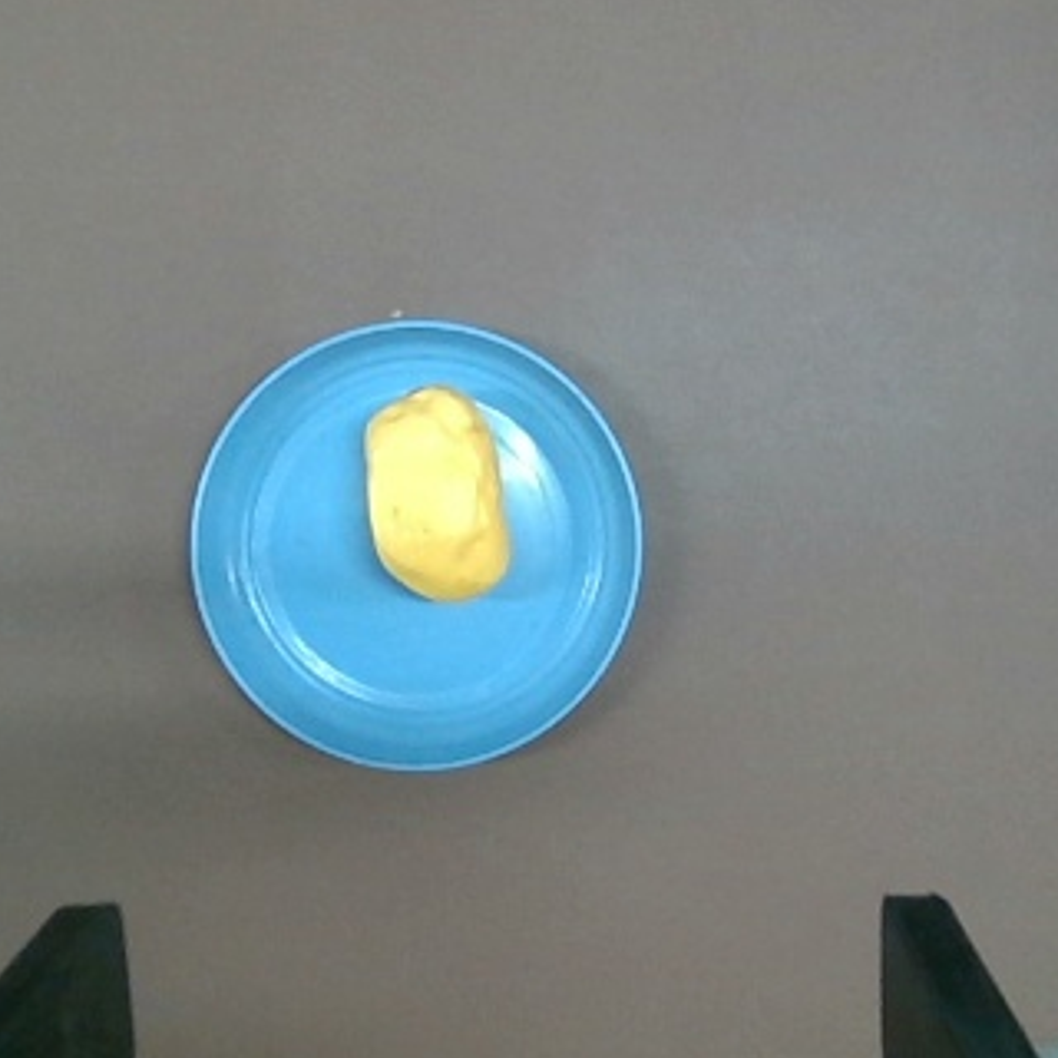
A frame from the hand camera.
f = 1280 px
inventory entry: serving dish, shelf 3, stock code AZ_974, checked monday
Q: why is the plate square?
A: it isn't square, the plate is round.
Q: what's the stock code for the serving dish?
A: it's AZ_974
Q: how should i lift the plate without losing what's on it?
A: keep it level and lift it slowly so the lump on top doesn't roll off.
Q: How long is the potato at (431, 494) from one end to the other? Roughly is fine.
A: 9 cm
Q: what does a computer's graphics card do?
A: it handles the calculations needed to draw images on the screen.
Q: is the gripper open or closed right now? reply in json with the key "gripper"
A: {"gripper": "open"}
